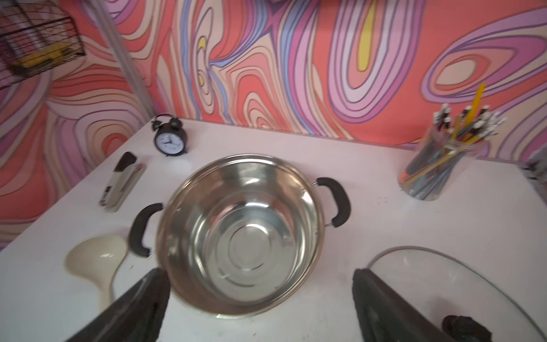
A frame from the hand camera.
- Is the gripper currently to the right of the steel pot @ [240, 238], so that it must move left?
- Yes
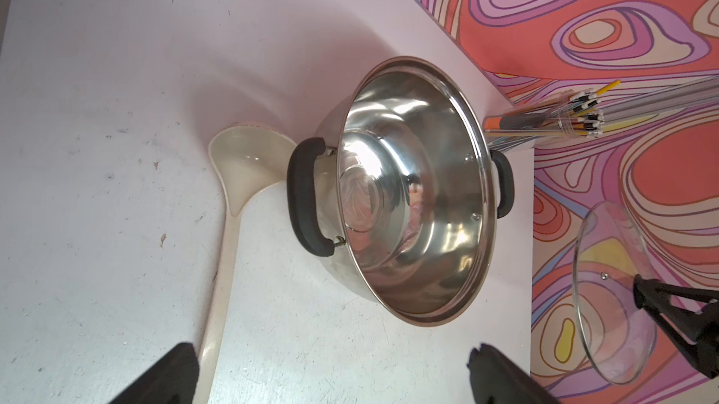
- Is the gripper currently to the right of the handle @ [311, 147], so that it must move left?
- Yes
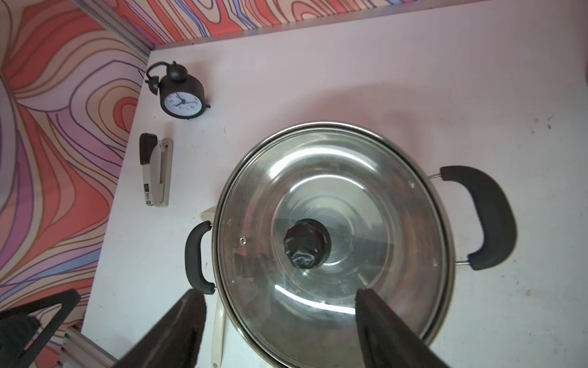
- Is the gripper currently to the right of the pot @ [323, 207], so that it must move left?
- No
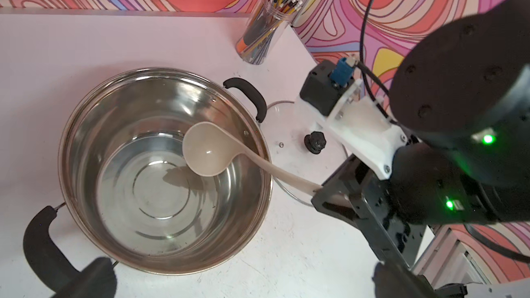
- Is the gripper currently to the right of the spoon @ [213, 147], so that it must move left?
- Yes
